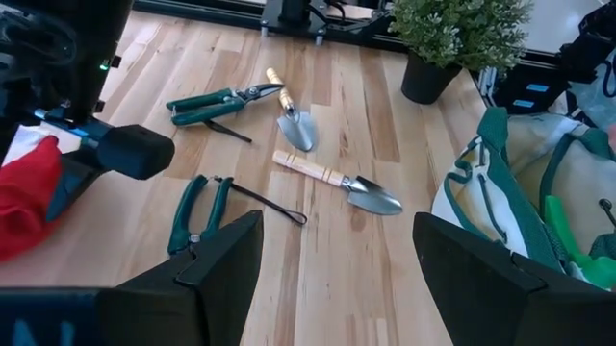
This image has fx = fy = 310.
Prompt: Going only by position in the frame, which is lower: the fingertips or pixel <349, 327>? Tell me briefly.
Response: In the frame, pixel <349, 327> appears lower than the fingertips.

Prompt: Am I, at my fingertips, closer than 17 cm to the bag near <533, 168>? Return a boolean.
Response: False

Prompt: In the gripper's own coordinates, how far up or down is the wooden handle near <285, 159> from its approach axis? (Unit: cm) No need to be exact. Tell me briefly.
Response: The gripper should go 6 cm down.

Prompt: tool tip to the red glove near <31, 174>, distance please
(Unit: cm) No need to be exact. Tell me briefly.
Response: My estimate: 32 cm.

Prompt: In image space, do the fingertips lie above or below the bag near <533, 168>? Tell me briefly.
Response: The fingertips appear below the bag near <533, 168> in the picture.

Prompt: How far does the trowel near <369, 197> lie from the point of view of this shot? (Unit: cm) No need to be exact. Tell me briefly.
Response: Approximately 39 cm.

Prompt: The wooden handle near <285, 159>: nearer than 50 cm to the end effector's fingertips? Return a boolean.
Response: True

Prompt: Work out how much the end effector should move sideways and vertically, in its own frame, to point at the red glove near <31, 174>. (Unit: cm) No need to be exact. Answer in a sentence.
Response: It's 27 cm to the left and 4 cm down in the gripper's frame.

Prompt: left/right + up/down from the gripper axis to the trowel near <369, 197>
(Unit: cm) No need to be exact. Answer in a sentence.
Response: It's 6 cm to the right and 10 cm down in the gripper's frame.

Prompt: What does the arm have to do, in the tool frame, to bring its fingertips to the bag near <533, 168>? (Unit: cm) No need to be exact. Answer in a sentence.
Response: It's 21 cm to the right, 4 cm down and 20 cm forward.

